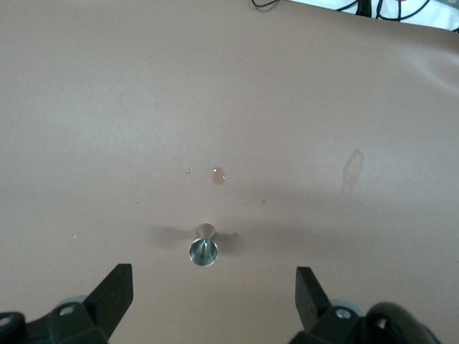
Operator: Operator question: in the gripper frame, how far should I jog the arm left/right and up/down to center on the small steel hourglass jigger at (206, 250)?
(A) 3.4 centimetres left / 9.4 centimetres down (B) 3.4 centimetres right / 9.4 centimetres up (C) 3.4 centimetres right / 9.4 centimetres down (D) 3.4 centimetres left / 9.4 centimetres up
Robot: A
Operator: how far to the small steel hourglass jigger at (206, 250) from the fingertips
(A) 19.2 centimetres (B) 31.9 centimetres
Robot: B
